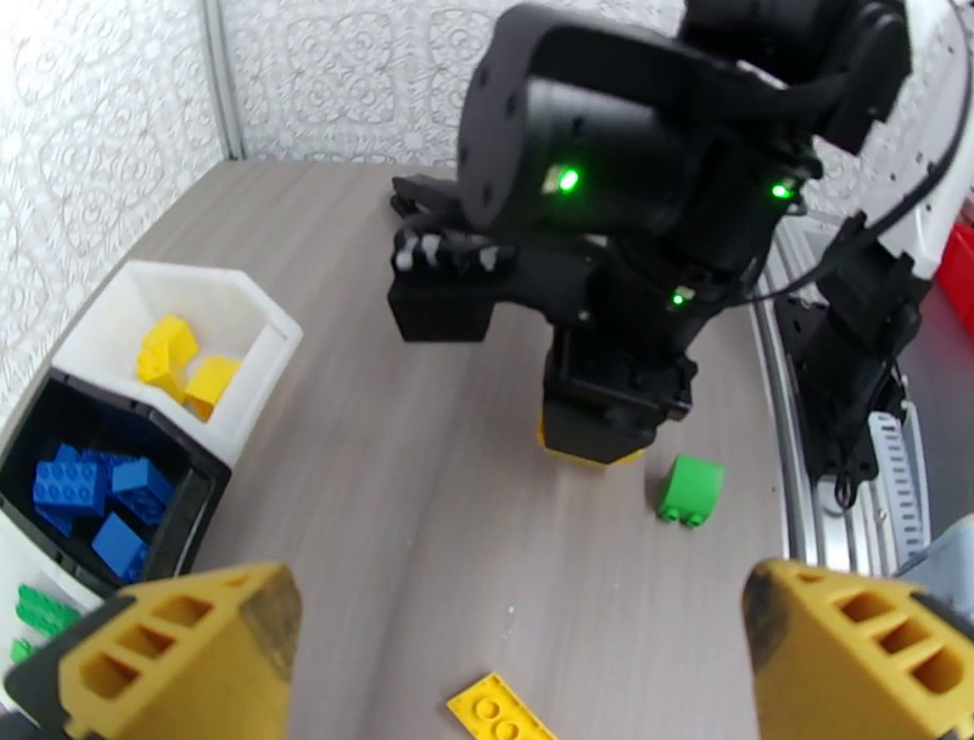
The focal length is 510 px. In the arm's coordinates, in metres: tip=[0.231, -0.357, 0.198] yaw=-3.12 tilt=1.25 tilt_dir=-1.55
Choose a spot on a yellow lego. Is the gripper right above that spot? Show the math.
Yellow lego: at (488, 707)
Going straight down, the gripper lands at: (505, 689)
Error right in the picture ≈ -0.009 m
Error up in the picture ≈ -0.010 m
Picture right, in the arm's axes = (cos(yaw), sin(yaw)) = (cos(-3.12), sin(-3.12)) = (-1.000, -0.022)
Picture up, in the arm's axes = (-sin(yaw), cos(yaw)) = (0.022, -1.000)
Move = error right * picture right + error up * picture up = -0.009 * (-1.000, -0.022) + (-0.010) * (0.022, -1.000) = (0.009, 0.010) m
New position = tip + move = (0.231, -0.357) + (0.009, 0.010) = (0.240, -0.347) m
Distance to move = sqrt(0.009^2 + 0.010^2) = 0.013 m
Lined up (within 0.02 m)? 0.013 < 0.02, so yes
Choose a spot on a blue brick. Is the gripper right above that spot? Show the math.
Blue brick: at (123, 550)
Going straight down, the gripper lands at: (505, 689)
Error right in the picture ≈ -0.234 m
Error up in the picture ≈ 0.038 m
Picture right, in the arm's axes = (cos(yaw), sin(yaw)) = (cos(-3.12), sin(-3.12)) = (-1.000, -0.022)
Picture up, in the arm's axes = (-sin(yaw), cos(yaw)) = (0.022, -1.000)
Move = error right * picture right + error up * picture up = -0.234 * (-1.000, -0.022) + 0.038 * (0.022, -1.000) = (0.235, -0.033) m
New position = tip + move = (0.231, -0.357) + (0.235, -0.033) = (0.466, -0.390) m
Distance to move = sqrt(0.235^2 + (-0.033)^2) = 0.237 m
Lined up (within 0.02 m)? 0.237 >= 0.02, so no
